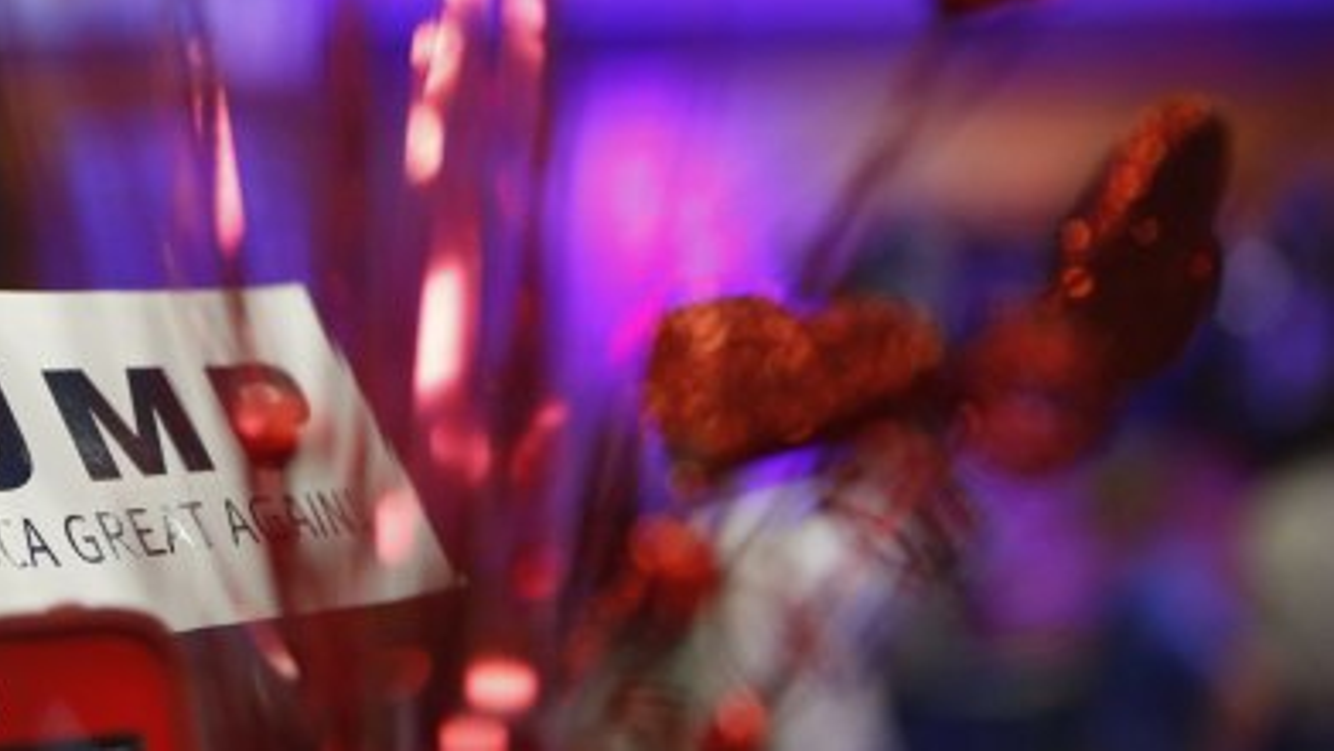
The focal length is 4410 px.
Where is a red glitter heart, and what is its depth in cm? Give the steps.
Position in the image: (1107, 295)
Edge pixels: (1001, 465), (1216, 114)
Apparent size = sqrt((1216 - 1001)^2 + (465 - 114)^2) = 412 px
Physical size ≈ 6.1 cm
Depth = focal length * physical size / apparent size = 4410 * 6.1 / 412 = 65.3 cm
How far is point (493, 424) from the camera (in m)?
0.653
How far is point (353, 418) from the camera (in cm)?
65.6
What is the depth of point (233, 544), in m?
0.644
